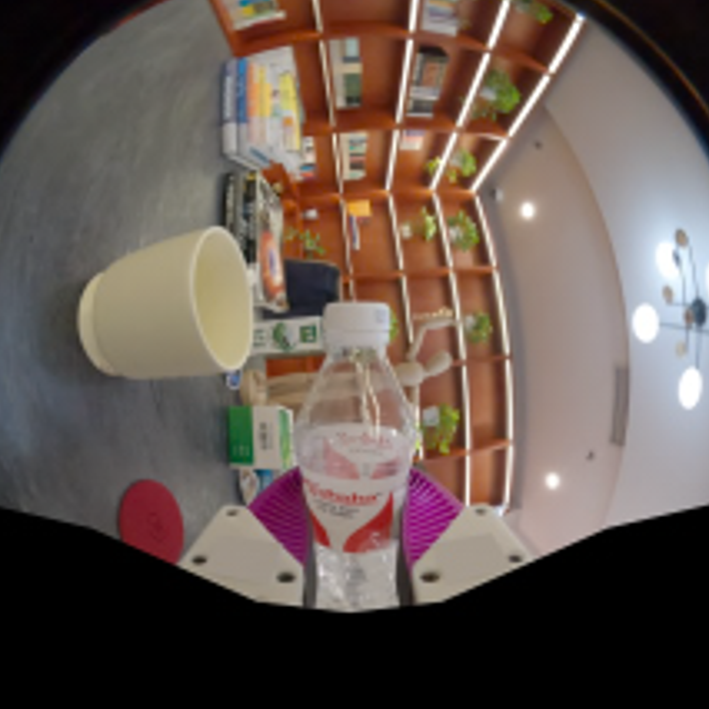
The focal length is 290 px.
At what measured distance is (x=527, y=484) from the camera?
2.18 m

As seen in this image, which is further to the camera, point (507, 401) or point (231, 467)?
point (507, 401)

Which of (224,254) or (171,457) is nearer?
(224,254)

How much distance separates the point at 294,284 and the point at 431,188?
197.7 cm

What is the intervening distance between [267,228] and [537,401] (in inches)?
96.67

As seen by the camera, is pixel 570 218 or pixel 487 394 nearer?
pixel 570 218

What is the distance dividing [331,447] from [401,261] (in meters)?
2.47

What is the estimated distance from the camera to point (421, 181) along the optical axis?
2.41 m

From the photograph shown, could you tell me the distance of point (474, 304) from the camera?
246.0cm

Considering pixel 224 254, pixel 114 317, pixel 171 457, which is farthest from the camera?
pixel 171 457

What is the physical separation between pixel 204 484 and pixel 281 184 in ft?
8.68

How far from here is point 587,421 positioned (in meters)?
1.47

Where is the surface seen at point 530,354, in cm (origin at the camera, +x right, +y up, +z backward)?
(151.3, -0.7, -216.9)

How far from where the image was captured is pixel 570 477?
1.58 m

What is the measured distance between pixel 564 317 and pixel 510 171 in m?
1.33

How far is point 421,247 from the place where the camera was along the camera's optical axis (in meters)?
2.46

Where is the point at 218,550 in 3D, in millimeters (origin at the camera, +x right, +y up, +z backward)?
(-42, -61, -67)

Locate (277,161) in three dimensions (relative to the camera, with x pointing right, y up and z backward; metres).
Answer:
(-0.155, 0.392, -0.482)

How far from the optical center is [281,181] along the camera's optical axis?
7.230 feet

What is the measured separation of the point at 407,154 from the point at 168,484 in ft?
8.62

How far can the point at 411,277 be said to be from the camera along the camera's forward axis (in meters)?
2.45

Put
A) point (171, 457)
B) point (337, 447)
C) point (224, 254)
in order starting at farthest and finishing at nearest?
point (171, 457), point (224, 254), point (337, 447)

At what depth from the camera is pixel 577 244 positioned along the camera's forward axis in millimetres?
1384
